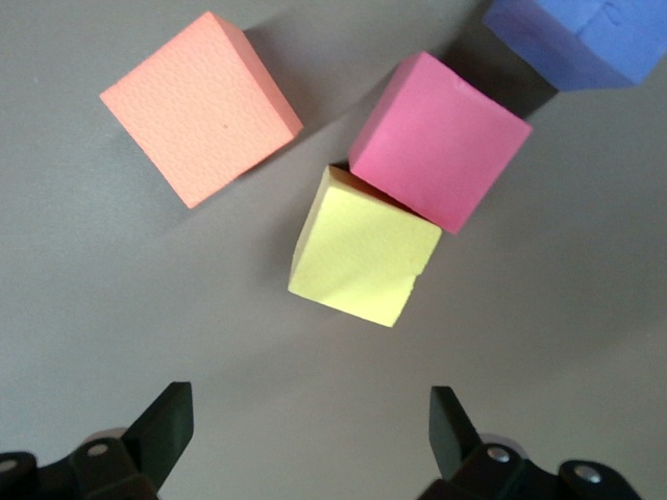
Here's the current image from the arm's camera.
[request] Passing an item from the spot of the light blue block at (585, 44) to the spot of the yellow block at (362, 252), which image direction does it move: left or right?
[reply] left
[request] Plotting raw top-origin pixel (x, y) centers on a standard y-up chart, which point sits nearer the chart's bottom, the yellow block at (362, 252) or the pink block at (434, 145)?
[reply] the pink block
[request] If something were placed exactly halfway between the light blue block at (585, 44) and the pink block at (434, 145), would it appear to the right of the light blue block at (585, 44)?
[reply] no
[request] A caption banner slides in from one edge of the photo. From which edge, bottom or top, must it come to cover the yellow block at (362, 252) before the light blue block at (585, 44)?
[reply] bottom
